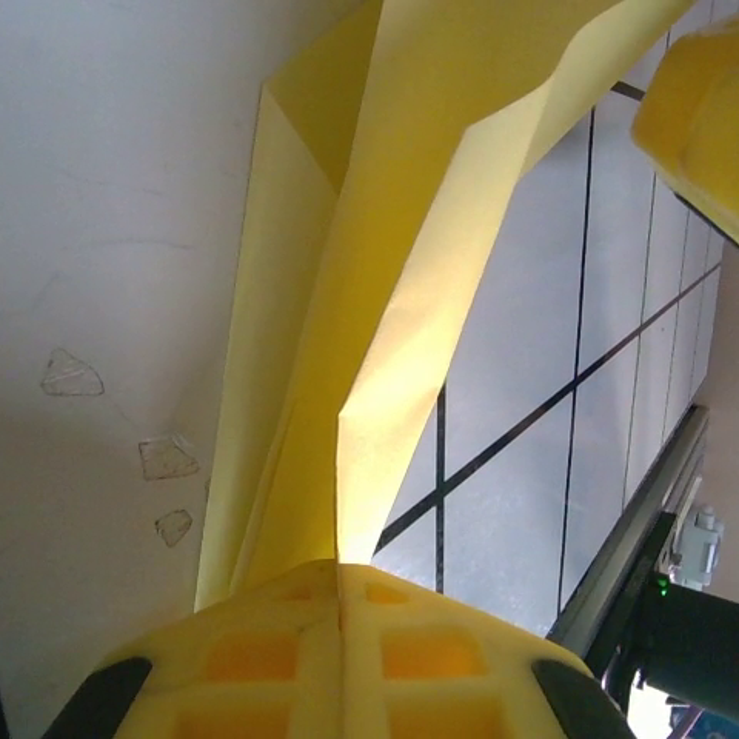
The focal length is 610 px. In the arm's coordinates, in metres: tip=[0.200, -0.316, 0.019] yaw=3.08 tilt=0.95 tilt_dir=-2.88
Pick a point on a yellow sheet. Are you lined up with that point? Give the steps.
Yellow sheet: at (404, 127)
Where the gripper would land, going straight down: (280, 573)
Gap right in the image ≈ 0.000 m
Gap up in the image ≈ 0.067 m
Image right, in the arm's axes = (cos(yaw), sin(yaw)) = (cos(3.08), sin(3.08)) = (-0.998, 0.062)
Image up, in the arm's axes = (-sin(yaw), cos(yaw)) = (-0.062, -0.998)
Move = gap right × image right + gap up × image up = 0.000 × (-0.998, 0.062) + 0.067 × (-0.062, -0.998) = (-0.004, -0.067) m
Goal = tip + move = (0.200, -0.316) + (-0.004, -0.067) = (0.196, -0.383) m
Distance to move = √((-0.004)² + (-0.067)²) = 0.067 m
Lined up (within 0.02 m)? 0.067 ≥ 0.02, so no
